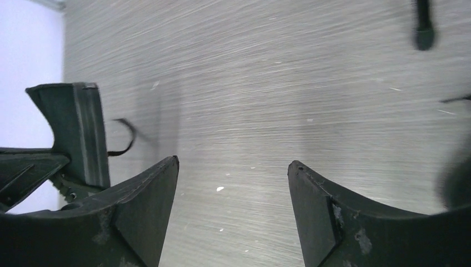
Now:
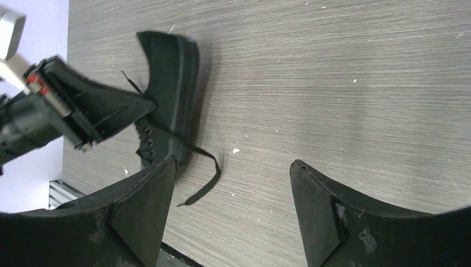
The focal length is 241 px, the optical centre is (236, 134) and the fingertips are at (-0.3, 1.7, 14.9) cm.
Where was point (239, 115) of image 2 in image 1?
[220, 157]
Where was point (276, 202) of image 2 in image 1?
[260, 232]
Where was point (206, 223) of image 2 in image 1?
[200, 261]
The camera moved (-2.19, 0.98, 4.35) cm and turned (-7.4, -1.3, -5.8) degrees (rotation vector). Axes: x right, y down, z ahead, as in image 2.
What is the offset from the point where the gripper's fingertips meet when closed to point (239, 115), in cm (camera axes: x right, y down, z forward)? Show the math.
Match in image 1: (220, 157)
Lens distortion: small
Corrected for the turn = (220, 157) rotated by (7.4, 1.3, 5.8) degrees = (225, 124)
Parallax in x = 225 - 239 = -14 px
Pixels from centre = 225 - 236 = -11 px
Depth = (focal length × move right - pixels from centre × move ahead) / parallax = (241 × (-2.19) - (-11) × 4.35) / (-14) = (-527.79 - (-47.85)) / (-14) = -479.94 / (-14) = 34.3 cm
Right of the camera = (x - centre x) × depth / focal length = (239 - 236) × 34.3 / 241 = 0.4 cm
Down from the camera = (y - centre y) × depth / focal length = (115 - 134) × 34.3 / 241 = -2.7 cm
Offset = (right, down, depth) - fingertips = (0.4, -2.7, 34.3) - (-0.3, 1.7, 14.9) = (0.7, -4.4, 19.4) cm
Between the fingers? no
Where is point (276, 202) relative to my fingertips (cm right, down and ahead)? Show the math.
Match in image 1: (260, 232)
Lens distortion: small
Corrected for the turn = (260, 232) rotated by (7.4, 1.3, 5.8) degrees = (256, 200)
Parallax in x = 256 - 276 = -20 px
Pixels from centre = 256 - 236 = 20 px
Depth = (focal length × move right - pixels from centre × move ahead) / parallax = (241 × (-2.19) - 20 × 4.35) / (-20) = (-527.79 - 87) / (-20) = -614.79 / (-20) = 30.7 cm
Right of the camera = (x - centre x) × depth / focal length = (276 - 236) × 30.7 / 241 = 5.1 cm
Down from the camera = (y - centre y) × depth / focal length = (202 - 134) × 30.7 / 241 = 8.7 cm
Offset = (right, down, depth) - fingertips = (5.1, 8.7, 30.7) - (-0.3, 1.7, 14.9) = (5.4, 7.0, 15.8) cm
Between the fingers? no
